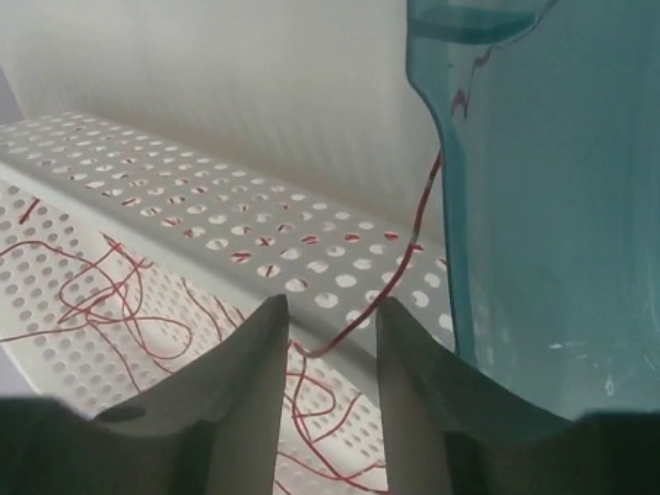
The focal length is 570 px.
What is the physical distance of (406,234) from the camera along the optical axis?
196 mm

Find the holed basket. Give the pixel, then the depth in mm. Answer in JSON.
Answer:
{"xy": [85, 175], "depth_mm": 227}

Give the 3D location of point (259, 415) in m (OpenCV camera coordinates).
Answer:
(-0.011, 0.026, 0.088)

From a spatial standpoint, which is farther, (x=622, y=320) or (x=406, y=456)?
(x=622, y=320)

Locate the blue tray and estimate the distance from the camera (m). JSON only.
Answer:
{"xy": [597, 175], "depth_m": 0.170}

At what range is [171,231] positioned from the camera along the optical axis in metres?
0.189

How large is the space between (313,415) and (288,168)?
0.162 m

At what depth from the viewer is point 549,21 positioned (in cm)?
15.1

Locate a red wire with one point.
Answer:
(403, 267)

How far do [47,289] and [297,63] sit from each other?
0.278 meters

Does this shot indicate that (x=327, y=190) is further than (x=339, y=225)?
Yes

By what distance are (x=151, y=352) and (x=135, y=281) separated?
0.075m

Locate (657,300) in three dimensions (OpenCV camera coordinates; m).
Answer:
(0.109, 0.018, 0.188)

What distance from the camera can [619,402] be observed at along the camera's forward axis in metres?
0.211

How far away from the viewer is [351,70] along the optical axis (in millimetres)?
214

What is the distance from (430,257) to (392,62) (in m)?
0.074

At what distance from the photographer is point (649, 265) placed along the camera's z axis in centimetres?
18.3

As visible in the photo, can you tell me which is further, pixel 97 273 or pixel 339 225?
pixel 97 273

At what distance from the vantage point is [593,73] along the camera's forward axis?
155 mm

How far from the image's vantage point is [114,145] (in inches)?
10.31
